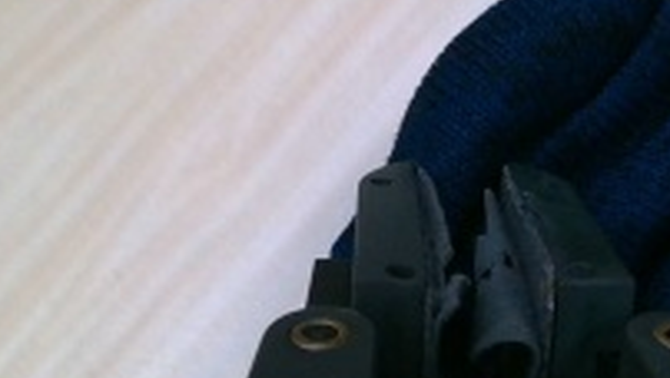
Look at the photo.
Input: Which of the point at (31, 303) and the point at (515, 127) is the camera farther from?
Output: The point at (31, 303)
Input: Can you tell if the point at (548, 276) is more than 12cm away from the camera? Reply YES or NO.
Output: NO
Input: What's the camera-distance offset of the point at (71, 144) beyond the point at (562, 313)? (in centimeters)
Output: 15.4cm
